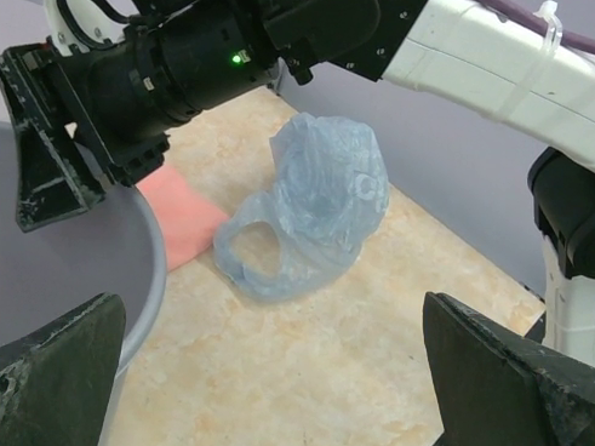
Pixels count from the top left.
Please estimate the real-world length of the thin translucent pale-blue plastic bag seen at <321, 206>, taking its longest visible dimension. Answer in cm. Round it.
It measures roughly 28 cm.

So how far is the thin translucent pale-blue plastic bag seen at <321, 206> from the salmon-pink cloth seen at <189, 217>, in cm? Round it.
That's roughly 18 cm.

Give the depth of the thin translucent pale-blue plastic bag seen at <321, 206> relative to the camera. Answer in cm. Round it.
About 69 cm.

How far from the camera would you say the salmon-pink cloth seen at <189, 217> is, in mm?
Depth: 719 mm.

